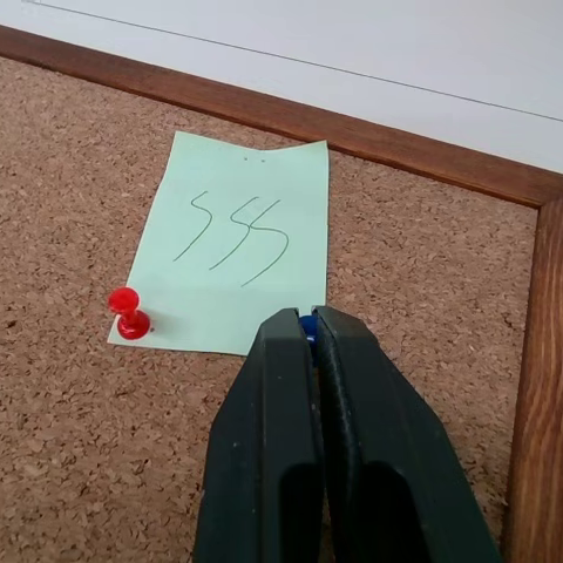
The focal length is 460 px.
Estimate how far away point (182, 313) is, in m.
0.112
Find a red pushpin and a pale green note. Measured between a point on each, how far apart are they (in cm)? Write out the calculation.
Red pushpin: pixel (133, 325), depth ≈ 10.8 cm
Pale green note: pixel (232, 251), depth ≈ 12.4 cm
Difference in the image plane ≈ 2.9 cm
Depth difference = 12.4 - 10.8 = 1.6 cm
Distance = √(difference in the image plane² + depth difference²) = √(2.9² + 1.6²) = 3.3 cm
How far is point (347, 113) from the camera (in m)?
0.193
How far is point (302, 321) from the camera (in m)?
0.095
